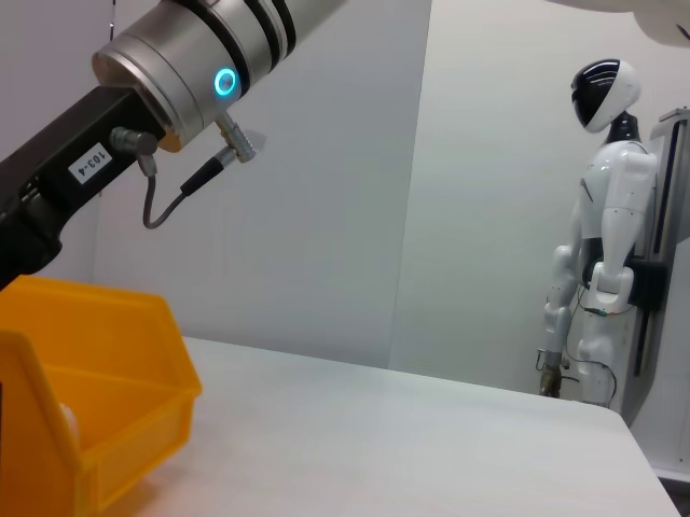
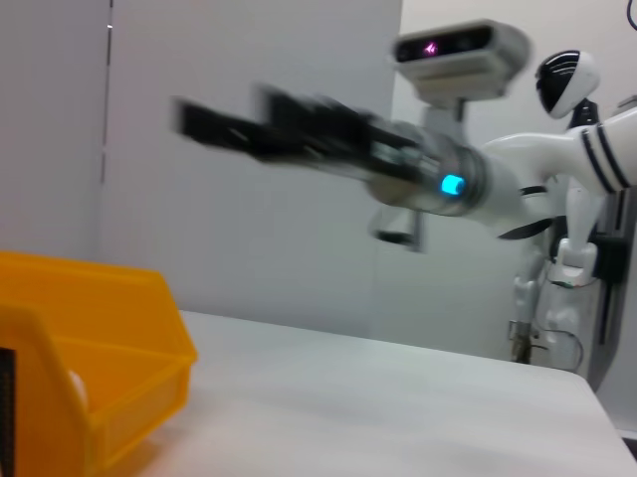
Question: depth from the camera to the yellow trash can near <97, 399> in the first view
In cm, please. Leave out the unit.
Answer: 45

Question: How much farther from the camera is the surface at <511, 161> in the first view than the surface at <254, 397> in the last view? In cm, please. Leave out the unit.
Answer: 198

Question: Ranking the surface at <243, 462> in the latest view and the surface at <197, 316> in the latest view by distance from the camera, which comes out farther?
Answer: surface at <197, 316> in the latest view

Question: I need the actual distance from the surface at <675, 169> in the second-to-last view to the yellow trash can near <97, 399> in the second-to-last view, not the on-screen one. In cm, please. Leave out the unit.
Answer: 181

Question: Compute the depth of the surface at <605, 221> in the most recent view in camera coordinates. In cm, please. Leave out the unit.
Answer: 188

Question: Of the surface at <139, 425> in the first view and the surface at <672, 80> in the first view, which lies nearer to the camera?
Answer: surface at <139, 425> in the first view

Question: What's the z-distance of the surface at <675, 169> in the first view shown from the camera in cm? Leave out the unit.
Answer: 185

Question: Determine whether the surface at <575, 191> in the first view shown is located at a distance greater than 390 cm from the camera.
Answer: no

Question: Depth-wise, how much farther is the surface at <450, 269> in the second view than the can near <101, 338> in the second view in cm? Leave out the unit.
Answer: 211

